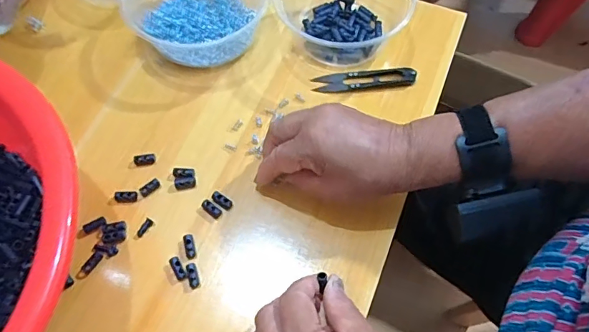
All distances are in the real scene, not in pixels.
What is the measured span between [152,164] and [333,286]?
0.200 m

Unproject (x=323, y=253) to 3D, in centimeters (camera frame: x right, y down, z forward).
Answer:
(2.5, 7.4, 39.5)

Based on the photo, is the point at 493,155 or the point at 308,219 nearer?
the point at 493,155

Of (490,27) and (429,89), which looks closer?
(429,89)

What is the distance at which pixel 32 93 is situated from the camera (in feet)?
1.127

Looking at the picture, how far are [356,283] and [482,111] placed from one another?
0.168 meters

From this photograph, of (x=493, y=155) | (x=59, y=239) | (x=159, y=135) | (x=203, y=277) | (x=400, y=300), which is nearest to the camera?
(x=59, y=239)

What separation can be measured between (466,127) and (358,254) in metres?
0.135

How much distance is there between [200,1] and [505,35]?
3.024 ft

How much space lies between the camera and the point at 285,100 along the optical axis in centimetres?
46.3

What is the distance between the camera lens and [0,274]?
369 mm

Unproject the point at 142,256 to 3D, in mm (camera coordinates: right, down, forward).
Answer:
(-126, 75, 397)

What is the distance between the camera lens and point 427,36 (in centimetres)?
49.5

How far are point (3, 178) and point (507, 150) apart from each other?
396 mm

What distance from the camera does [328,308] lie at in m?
0.336

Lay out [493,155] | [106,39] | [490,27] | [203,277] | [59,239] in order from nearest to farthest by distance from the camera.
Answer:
[59,239] → [493,155] → [203,277] → [106,39] → [490,27]

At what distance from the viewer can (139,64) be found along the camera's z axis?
1.613ft

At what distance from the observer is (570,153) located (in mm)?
323

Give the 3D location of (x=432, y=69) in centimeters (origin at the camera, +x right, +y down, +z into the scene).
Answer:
(14.1, -9.8, 47.4)

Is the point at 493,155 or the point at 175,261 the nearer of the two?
the point at 493,155

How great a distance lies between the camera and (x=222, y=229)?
406 millimetres

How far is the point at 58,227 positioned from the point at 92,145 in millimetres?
150

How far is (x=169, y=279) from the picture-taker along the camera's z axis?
0.387m
